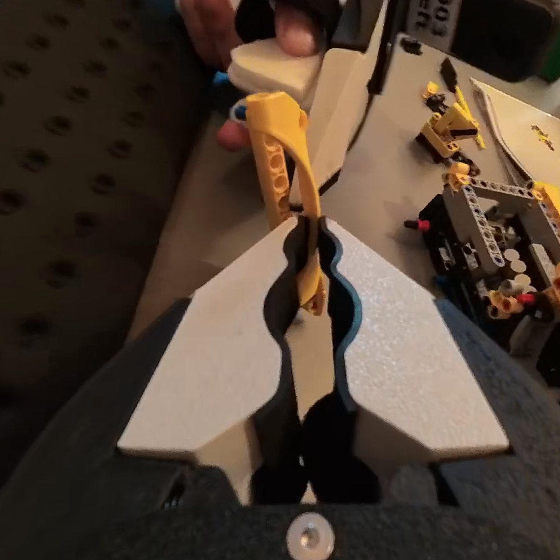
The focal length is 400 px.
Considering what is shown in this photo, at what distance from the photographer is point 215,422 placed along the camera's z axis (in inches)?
2.76

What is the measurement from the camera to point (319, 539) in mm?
53

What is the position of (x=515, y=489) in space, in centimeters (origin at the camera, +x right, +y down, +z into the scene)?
(3.5, 3.1, 5.6)

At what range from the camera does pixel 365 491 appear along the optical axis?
15.6 cm

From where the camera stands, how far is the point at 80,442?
7.0 centimetres

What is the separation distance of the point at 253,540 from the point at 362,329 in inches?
1.82

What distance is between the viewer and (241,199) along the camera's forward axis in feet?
0.693

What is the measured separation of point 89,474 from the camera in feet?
0.213

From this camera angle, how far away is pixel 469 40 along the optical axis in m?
0.206

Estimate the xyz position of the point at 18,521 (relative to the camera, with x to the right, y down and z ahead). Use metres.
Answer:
(-0.035, 0.033, 0.060)

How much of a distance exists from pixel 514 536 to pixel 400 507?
0.014 meters

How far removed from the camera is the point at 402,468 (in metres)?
0.060

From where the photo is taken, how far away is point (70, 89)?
180 millimetres

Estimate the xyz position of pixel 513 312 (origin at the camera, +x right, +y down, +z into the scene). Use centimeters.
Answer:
(11.8, 1.6, 18.9)
